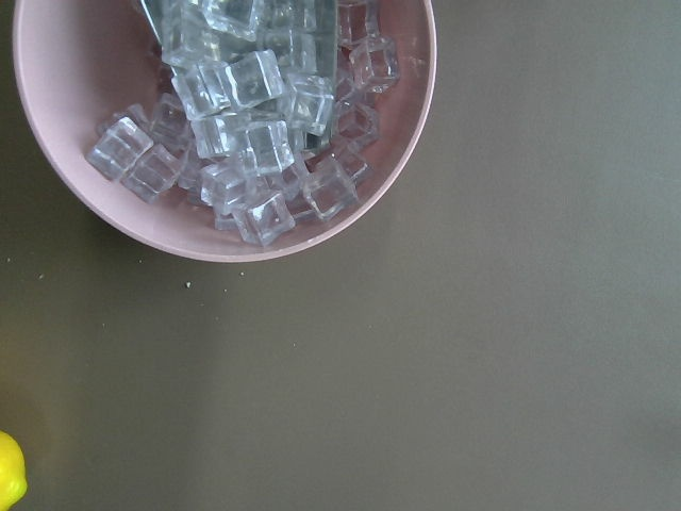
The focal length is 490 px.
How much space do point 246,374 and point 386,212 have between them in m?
0.145

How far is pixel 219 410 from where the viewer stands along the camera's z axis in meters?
0.337

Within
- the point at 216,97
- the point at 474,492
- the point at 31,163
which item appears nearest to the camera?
the point at 216,97

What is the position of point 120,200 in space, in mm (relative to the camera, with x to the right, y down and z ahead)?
(-113, -27, 253)

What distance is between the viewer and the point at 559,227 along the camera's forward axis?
1.089 feet

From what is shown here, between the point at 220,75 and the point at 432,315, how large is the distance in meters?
0.202

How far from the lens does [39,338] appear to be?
329mm

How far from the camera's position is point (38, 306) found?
0.327 meters

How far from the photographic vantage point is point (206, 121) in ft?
0.783

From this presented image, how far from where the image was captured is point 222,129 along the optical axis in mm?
239

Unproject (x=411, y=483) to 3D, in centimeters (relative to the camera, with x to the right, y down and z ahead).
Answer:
(5.0, 16.2, 34.6)

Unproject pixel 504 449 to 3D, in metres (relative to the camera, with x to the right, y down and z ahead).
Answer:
(0.116, 0.138, 0.346)

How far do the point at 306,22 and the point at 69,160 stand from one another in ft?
0.437

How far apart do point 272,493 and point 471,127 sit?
285mm

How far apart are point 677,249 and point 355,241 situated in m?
0.221

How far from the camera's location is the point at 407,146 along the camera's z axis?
0.234 m

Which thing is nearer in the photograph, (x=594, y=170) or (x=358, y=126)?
(x=358, y=126)

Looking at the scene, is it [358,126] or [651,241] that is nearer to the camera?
[358,126]

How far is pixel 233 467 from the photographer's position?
1.117 feet

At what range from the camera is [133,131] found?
0.855ft

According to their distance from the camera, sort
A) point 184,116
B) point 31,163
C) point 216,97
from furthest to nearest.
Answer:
point 31,163 → point 184,116 → point 216,97

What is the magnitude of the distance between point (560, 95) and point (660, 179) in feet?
0.294
